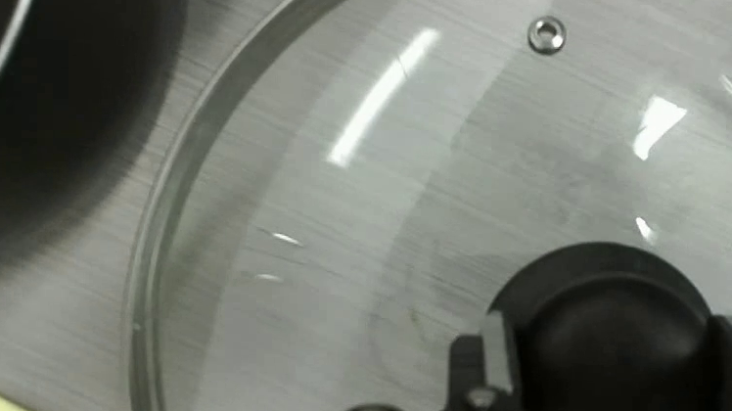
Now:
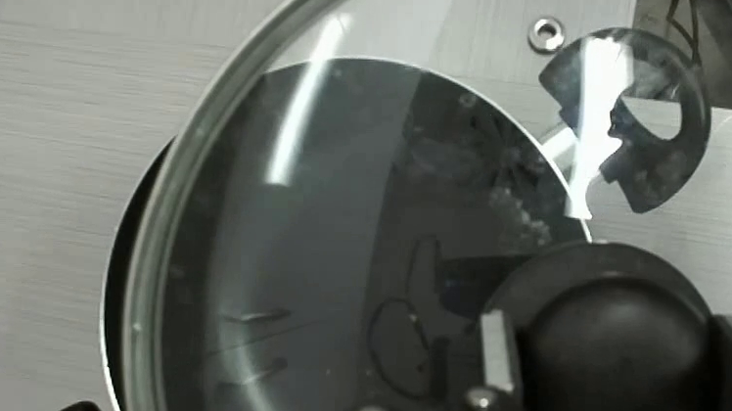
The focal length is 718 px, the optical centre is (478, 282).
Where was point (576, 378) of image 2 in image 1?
moved
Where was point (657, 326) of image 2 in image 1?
moved
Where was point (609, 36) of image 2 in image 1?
out of view
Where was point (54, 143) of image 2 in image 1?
out of view
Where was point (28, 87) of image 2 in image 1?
out of view
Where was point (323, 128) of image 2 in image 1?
out of view
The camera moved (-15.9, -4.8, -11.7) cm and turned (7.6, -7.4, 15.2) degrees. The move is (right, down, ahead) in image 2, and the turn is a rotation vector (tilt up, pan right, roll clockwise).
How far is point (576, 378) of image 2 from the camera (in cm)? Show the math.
In image 1: it moved, so can't triangulate
Depth ~ 15.8 cm
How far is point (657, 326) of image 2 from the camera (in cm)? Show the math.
In image 1: it moved, so can't triangulate
Depth ~ 15.9 cm
